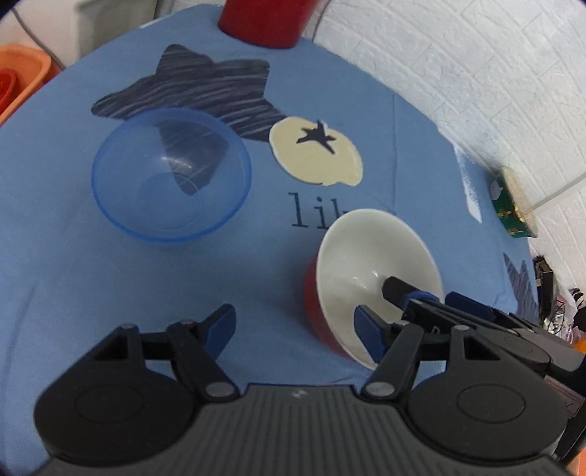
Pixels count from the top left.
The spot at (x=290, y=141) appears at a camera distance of 25 centimetres.
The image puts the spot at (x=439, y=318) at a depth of 13 centimetres.
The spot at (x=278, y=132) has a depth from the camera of 25 centimetres.
